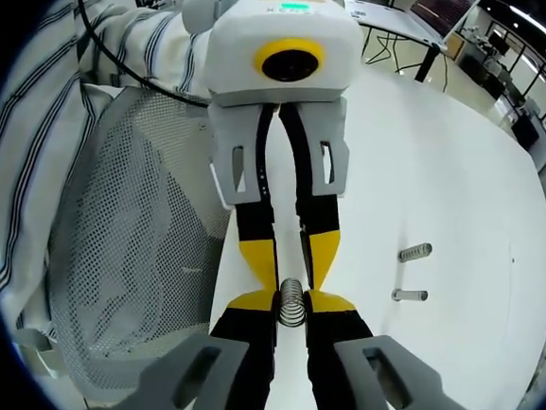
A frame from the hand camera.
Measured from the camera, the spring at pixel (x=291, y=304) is 10.4 cm away.
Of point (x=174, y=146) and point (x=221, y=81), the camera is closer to point (x=221, y=81).
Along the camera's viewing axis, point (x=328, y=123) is 11.2 cm out.
